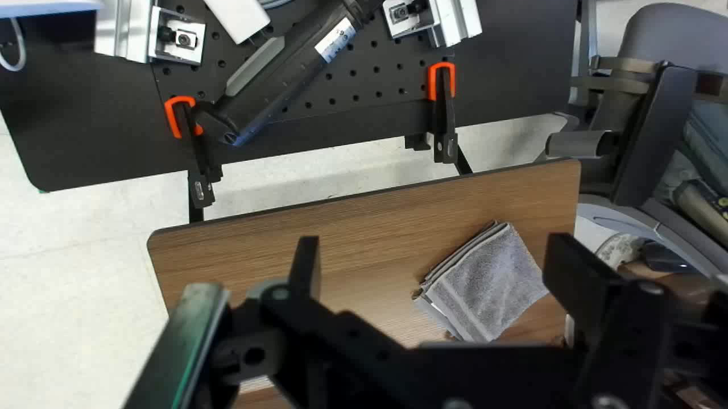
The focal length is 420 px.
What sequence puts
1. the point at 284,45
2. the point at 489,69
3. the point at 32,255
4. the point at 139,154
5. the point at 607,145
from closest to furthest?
the point at 284,45 < the point at 139,154 < the point at 489,69 < the point at 607,145 < the point at 32,255

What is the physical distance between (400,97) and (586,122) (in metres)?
0.893

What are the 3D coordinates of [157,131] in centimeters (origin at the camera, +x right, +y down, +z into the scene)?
(-20.9, -7.5, 41.9)

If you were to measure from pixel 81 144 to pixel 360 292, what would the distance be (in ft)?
1.344

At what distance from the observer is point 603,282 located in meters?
0.125

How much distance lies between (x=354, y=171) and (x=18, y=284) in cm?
101.7

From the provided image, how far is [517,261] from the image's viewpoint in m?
0.675

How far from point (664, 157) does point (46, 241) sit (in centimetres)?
153.8

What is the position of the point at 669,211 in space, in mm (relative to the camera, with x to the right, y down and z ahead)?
(626, 10, 859)

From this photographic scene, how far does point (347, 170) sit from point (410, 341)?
2.371 ft

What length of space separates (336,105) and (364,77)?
42mm

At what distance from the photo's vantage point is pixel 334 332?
3.57 inches

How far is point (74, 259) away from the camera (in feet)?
3.945

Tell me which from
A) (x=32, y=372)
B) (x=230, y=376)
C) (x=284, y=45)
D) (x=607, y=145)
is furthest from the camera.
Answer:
(x=32, y=372)

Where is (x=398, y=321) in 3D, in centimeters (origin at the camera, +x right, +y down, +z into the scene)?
(5.5, 18.9, 68.3)

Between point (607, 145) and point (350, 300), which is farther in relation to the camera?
point (607, 145)

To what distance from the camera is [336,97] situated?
0.447 m

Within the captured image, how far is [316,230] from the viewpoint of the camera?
0.591 m

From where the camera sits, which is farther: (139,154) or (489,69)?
(489,69)

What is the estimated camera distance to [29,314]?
122.6 centimetres

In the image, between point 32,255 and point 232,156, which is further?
point 32,255

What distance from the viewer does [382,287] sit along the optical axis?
2.142ft

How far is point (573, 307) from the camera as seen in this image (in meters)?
0.141
